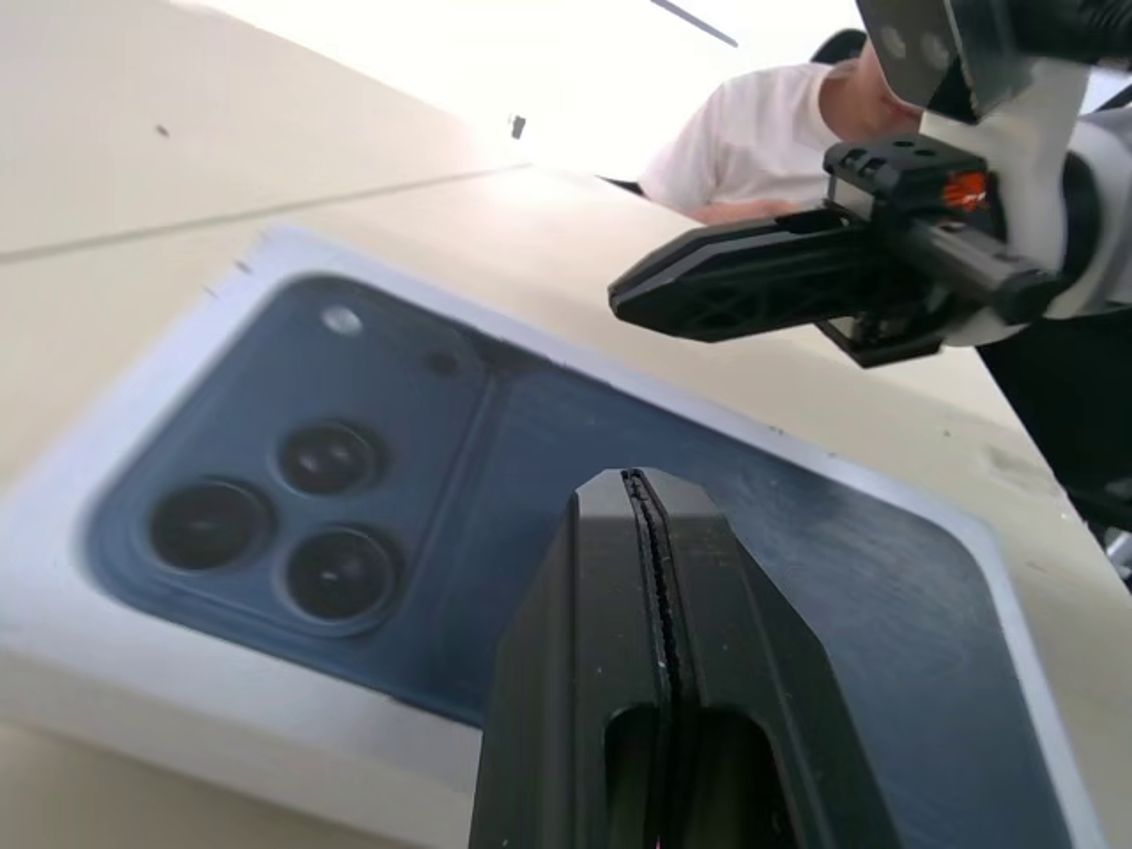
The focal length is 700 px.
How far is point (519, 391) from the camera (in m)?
0.147
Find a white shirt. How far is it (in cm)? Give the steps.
Position in the image: (752, 145)
Edges: (672, 142), (833, 133)
Apparent size = √((833 - 672)² + (142 - 133)²) = 161 px
Physical size ≈ 22.1 cm
Distance = focal length × physical size / apparent size = 700 × 22.1 / 161 = 96.1 cm
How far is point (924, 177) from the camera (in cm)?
17.2
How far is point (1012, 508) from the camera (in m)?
0.352
